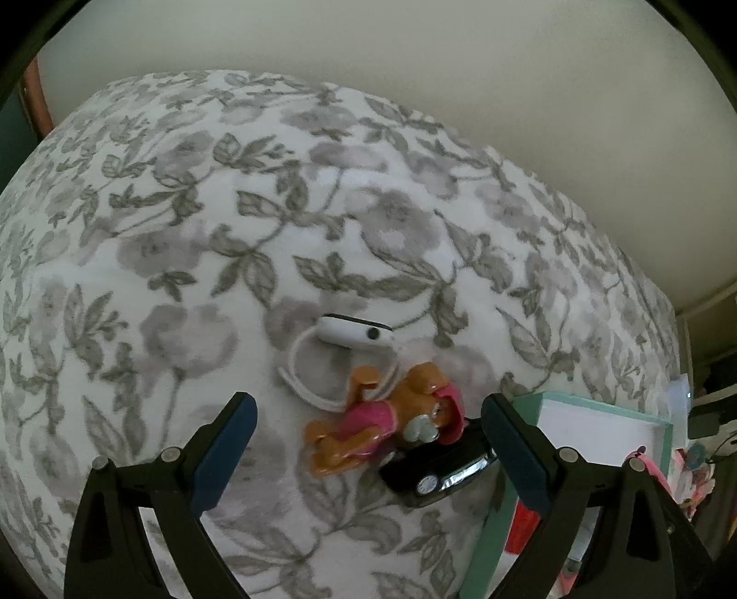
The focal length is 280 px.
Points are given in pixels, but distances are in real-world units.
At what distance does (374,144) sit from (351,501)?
0.898 ft

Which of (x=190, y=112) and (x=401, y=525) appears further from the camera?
(x=190, y=112)

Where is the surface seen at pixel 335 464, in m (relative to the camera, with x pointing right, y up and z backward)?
(-0.014, -0.065, -0.112)

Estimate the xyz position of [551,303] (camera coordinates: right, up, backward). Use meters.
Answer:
(0.148, 0.011, -0.193)

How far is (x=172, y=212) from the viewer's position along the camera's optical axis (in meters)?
0.164

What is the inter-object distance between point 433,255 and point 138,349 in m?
0.202

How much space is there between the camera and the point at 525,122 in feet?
0.822

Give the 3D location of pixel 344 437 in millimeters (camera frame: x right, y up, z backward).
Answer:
(-10, -52, -114)

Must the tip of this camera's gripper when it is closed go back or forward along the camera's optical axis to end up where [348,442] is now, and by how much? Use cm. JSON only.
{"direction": "back", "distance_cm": 1.9}

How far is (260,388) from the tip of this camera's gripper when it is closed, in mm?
58

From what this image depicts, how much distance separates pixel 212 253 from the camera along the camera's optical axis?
159 mm

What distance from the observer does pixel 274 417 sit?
13.7cm

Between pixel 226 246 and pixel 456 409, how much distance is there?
162mm

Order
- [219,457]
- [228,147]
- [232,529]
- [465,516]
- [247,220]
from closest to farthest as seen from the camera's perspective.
[219,457], [232,529], [465,516], [247,220], [228,147]

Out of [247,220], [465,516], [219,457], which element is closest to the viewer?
[219,457]

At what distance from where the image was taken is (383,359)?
15.9cm

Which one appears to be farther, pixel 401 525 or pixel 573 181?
pixel 573 181

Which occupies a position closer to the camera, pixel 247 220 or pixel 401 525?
pixel 401 525

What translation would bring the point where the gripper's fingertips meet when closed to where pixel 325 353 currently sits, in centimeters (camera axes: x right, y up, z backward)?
(-2.3, 1.5, -2.4)

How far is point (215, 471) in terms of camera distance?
69 mm

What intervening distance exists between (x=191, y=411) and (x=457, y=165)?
293 millimetres

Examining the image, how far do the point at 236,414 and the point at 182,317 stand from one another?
0.090 metres

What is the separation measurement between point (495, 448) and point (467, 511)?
0.084 metres

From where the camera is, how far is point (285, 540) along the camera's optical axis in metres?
0.113

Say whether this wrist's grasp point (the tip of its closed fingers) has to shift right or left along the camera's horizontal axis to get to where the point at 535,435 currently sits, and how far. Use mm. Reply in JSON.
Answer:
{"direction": "right", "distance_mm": 55}

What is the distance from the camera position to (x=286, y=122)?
0.218 metres

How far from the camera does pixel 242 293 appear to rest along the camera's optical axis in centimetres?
15.6
